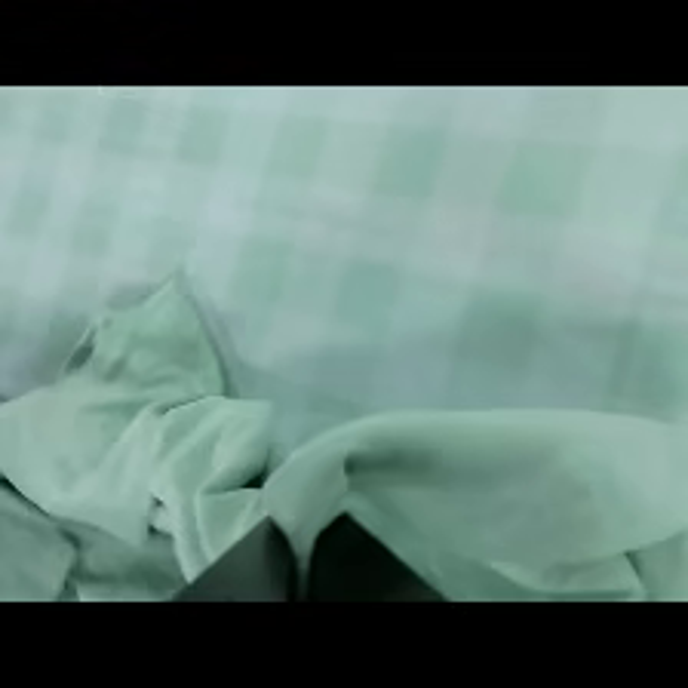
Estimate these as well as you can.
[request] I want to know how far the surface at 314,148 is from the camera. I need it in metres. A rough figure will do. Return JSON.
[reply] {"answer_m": 0.44}
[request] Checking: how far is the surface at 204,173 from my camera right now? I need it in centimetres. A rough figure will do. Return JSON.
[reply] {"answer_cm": 49}
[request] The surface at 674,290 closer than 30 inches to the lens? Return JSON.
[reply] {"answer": true}
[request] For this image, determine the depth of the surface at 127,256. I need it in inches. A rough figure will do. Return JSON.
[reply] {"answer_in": 20}
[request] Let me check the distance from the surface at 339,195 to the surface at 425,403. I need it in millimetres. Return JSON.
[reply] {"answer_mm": 140}
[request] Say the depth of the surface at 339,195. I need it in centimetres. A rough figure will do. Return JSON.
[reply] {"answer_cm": 43}
